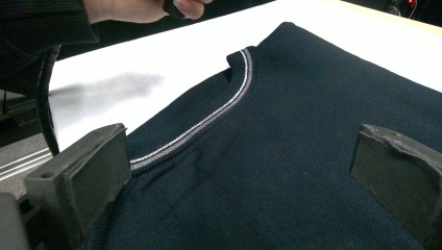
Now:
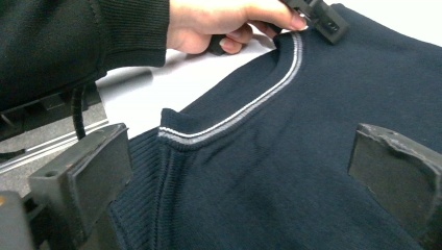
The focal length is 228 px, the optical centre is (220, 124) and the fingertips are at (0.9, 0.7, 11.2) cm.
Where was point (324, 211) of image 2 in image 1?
[253, 233]
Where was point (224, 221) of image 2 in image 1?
[156, 248]
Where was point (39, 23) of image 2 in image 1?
out of view
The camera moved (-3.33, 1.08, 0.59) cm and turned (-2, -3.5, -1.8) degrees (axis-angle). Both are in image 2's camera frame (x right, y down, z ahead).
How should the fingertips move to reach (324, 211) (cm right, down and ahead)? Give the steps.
Match in image 1: (253, 233)
Lens distortion: small
With the camera's turn undone = (253, 233) rotated by (2, 3.5, 1.8) degrees = (263, 226)
Disparity in x = 263 - 324 = -61 px
Pixels from centre = 263 - 220 = 43 px
Depth = (focal length * move right - pixels from centre * move ahead) / disparity = (228 * (-3.33) - 43 * 0.59) / (-61) = (-759.24 - 25.37) / (-61) = -784.61 / (-61) = 12.9 cm
Right of the camera = (x - centre x) * depth / focal length = (324 - 220) * 12.9 / 228 = 5.9 cm
Down from the camera = (y - centre y) * depth / focal length = (211 - 124) * 12.9 / 228 = 4.9 cm
Offset = (right, down, depth) - fingertips = (5.9, 4.9, 12.9) - (0.9, 0.7, 11.2) = (5.0, 4.2, 1.7) cm
Is that point where the fingertips would close? no
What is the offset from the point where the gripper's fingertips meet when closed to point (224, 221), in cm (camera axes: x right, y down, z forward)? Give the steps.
Match in image 1: (156, 248)
Lens distortion: small
With the camera's turn undone = (156, 248) rotated by (2, 3.5, 1.8) degrees = (168, 234)
Disparity in x = 168 - 224 = -56 px
Pixels from centre = 168 - 220 = -52 px
Depth = (focal length * move right - pixels from centre * move ahead) / disparity = (228 * (-3.33) - (-52) * 0.59) / (-56) = (-759.24 - (-30.68)) / (-56) = -728.56 / (-56) = 13.0 cm
Right of the camera = (x - centre x) * depth / focal length = (224 - 220) * 13.0 / 228 = 0.2 cm
Down from the camera = (y - centre y) * depth / focal length = (221 - 124) * 13.0 / 228 = 5.5 cm
Offset = (right, down, depth) - fingertips = (0.2, 5.5, 13.0) - (0.9, 0.7, 11.2) = (-0.7, 4.8, 1.8) cm
Is that point where the fingertips would close? no
